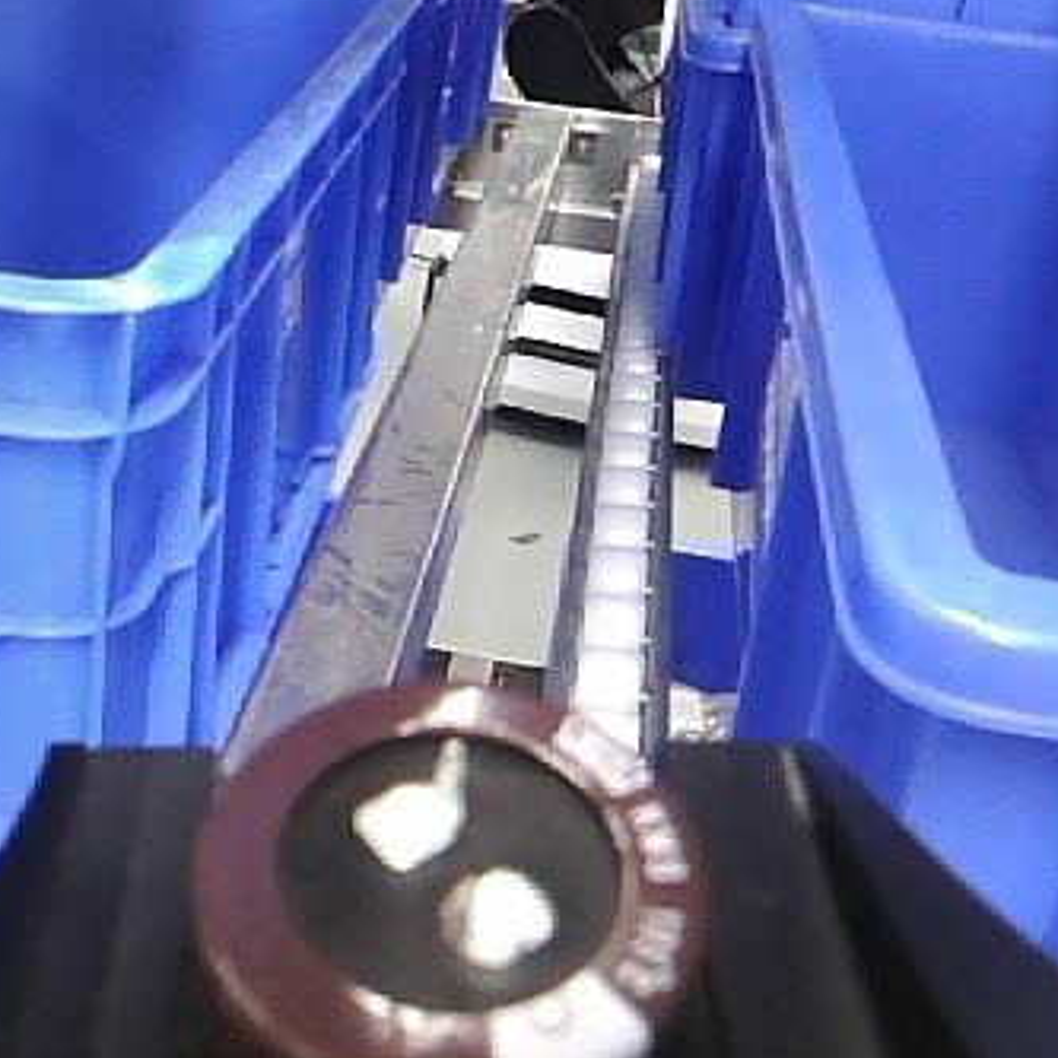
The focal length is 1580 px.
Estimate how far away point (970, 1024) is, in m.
0.077
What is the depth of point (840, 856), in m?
0.095
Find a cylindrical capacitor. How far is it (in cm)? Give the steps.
Position in the image: (449, 894)
Endpoints: (204, 965), (697, 965)
Apparent span = 697 - 204 = 493 px
Real span ≈ 2.6 cm
Depth = focal length · real span / apparent span = 1580 · 2.6 / 493 = 8.3 cm
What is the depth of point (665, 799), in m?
0.093
